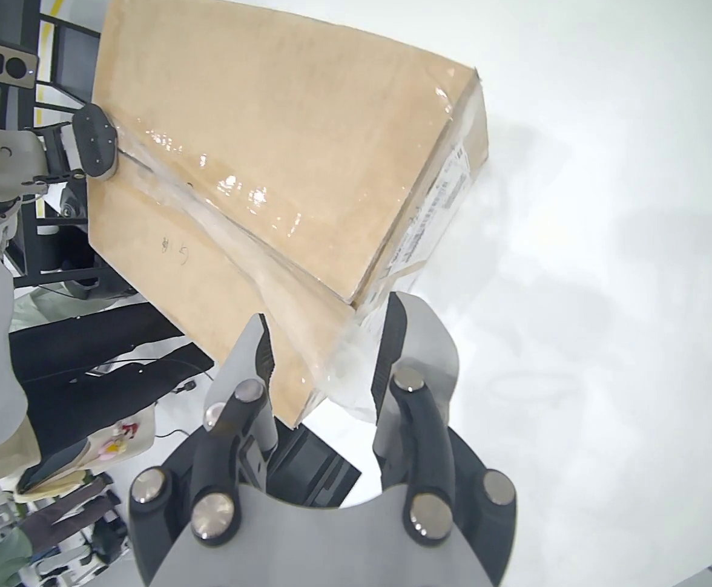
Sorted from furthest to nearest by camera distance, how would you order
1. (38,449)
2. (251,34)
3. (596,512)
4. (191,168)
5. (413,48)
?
1. (38,449)
2. (596,512)
3. (191,168)
4. (251,34)
5. (413,48)

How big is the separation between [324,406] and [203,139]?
0.360m

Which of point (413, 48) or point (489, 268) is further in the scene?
point (489, 268)

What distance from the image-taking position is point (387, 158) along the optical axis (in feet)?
0.486

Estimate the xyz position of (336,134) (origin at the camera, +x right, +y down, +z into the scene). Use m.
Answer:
(-0.011, -0.084, 0.157)

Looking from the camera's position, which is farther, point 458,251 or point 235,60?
point 458,251

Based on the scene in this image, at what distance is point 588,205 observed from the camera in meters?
0.243

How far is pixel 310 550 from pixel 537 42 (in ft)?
1.141

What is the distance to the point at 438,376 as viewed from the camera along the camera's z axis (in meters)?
0.091

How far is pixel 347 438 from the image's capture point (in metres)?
0.411

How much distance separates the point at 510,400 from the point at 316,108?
31.5cm

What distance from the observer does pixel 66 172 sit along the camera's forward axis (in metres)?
0.247

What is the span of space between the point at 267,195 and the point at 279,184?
11mm

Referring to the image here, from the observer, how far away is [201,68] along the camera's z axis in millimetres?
184

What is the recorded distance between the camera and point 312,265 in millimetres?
179

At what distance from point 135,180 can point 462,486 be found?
30.9cm

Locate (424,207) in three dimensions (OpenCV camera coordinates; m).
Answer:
(0.040, -0.050, 0.179)

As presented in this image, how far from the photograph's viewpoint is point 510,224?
0.892ft

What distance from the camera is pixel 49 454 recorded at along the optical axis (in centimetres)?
57.0

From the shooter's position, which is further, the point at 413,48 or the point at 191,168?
the point at 191,168

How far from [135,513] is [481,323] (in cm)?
30.0

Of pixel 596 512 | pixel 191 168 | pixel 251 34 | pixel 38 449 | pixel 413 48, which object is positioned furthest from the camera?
pixel 38 449

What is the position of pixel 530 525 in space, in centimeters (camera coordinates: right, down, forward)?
(19.8, 26.4, 32.1)
